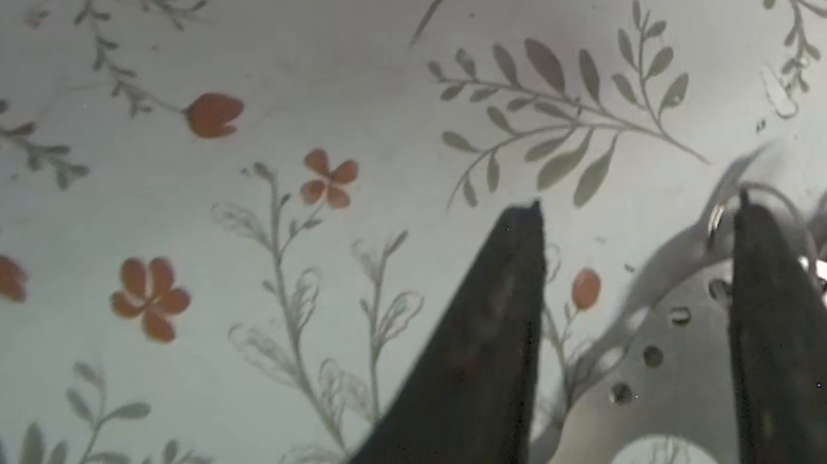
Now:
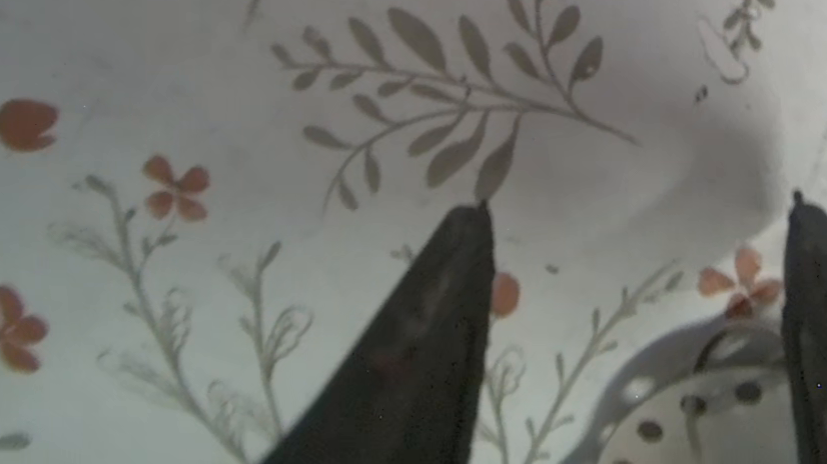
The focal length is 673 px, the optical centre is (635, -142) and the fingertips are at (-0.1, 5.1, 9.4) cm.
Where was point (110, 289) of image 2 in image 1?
[254, 266]
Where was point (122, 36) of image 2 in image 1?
[311, 46]
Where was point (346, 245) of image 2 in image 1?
[462, 237]
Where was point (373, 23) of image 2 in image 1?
[512, 50]
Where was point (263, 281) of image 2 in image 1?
[387, 266]
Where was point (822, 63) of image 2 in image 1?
out of view
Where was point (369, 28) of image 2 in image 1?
[509, 53]
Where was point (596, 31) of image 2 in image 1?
[684, 68]
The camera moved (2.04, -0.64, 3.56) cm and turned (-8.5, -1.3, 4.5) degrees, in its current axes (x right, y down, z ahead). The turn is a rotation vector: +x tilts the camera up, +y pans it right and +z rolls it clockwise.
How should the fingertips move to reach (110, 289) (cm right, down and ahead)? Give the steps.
In image 1: (254, 266)
Lens distortion: small
Corrected for the turn = (254, 266) rotated by (8.5, 1.3, -4.5) degrees = (328, 161)
Disparity in x = 328 - 110 = 218 px
Pixels from centre = 328 - 635 = -307 px
Depth = (focal length * move right - pixels from centre * move ahead) / disparity = (673 * 2.04 - (-307) * 3.56) / 218 = (1372.92 - (-1092.92)) / 218 = 2465.84 / 218 = 11.3 cm
Right of the camera ≈ -8.8 cm
Down from the camera ≈ 6.8 cm
Offset = (right, down, depth) - fingertips = (-8.8, 6.8, 11.3) - (-0.1, 5.1, 9.4) = (-8.7, 1.7, 1.9) cm
Would the fingertips close on that exact spot? no
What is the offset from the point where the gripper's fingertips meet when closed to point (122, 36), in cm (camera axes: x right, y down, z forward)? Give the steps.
In image 1: (311, 46)
Lens distortion: small
Corrected for the turn = (311, 46) rotated by (8.5, 1.3, -4.5) degrees = (351, -36)
Disparity in x = 351 - 122 = 229 px
Pixels from centre = 351 - 635 = -284 px
Depth = (focal length * move right - pixels from centre * move ahead) / disparity = (673 * 2.04 - (-284) * 3.56) / 229 = (1372.92 - (-1011.04)) / 229 = 2383.96 / 229 = 10.4 cm
Right of the camera ≈ -7.9 cm
Down from the camera ≈ 2.6 cm
Offset = (right, down, depth) - fingertips = (-7.9, 2.6, 10.4) - (-0.1, 5.1, 9.4) = (-7.8, -2.5, 1.0) cm
Would the fingertips close on that exact spot? no
